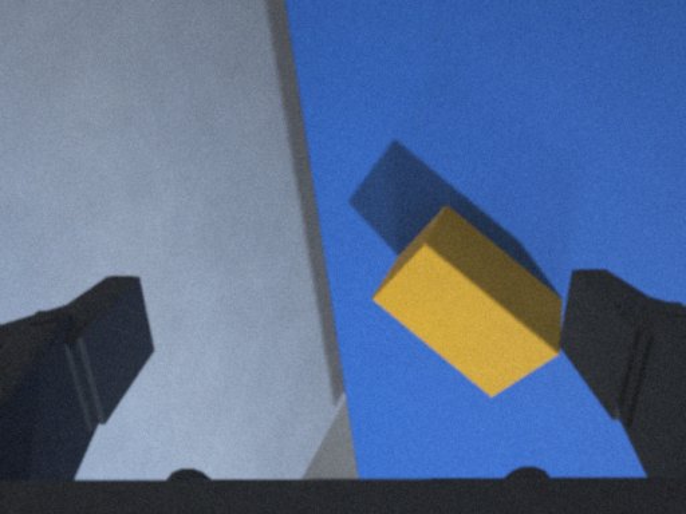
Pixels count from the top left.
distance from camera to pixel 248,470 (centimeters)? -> approximately 67.9 cm
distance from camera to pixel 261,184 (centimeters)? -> approximately 65.0 cm
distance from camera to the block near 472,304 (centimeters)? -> approximately 24.9 cm
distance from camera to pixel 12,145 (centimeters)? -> approximately 35.1 cm
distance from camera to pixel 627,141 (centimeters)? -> approximately 23.3 cm
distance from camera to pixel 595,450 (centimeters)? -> approximately 32.6 cm
